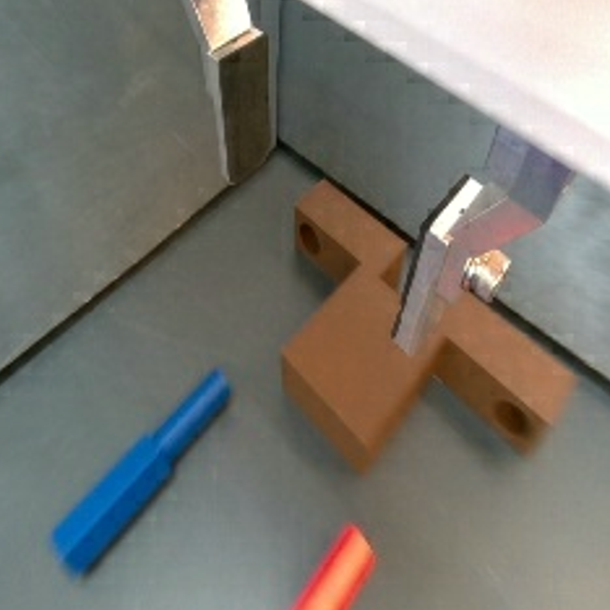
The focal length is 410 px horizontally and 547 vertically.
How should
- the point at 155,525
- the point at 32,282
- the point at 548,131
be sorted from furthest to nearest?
the point at 32,282, the point at 155,525, the point at 548,131

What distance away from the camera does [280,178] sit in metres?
0.34

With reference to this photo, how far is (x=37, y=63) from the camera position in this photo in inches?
9.89

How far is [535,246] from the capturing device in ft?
0.85

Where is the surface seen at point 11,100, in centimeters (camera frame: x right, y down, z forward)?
(-17.9, -9.4, 24.4)

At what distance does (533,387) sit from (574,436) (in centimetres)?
4.6

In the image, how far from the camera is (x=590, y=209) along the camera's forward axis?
24.7 centimetres

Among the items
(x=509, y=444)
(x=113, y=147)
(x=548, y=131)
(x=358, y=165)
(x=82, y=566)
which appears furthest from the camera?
(x=358, y=165)

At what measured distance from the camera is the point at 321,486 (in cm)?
21.5

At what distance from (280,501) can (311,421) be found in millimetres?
39

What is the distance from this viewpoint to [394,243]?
0.26 meters

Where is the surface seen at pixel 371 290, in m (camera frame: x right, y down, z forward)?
(0.039, -0.006, 0.242)

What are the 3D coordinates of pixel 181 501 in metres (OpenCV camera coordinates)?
(-0.065, 0.077, 0.210)

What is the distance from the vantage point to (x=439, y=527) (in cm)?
20.5

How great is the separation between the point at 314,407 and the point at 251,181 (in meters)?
0.17

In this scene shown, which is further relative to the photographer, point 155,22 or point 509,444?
point 155,22

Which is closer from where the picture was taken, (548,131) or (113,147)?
(548,131)

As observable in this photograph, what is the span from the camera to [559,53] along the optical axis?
6.1 cm

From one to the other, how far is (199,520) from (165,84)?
0.23 meters

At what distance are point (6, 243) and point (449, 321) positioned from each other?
0.27 m

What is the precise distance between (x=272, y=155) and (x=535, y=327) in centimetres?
22.7

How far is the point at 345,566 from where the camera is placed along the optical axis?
18.0 cm
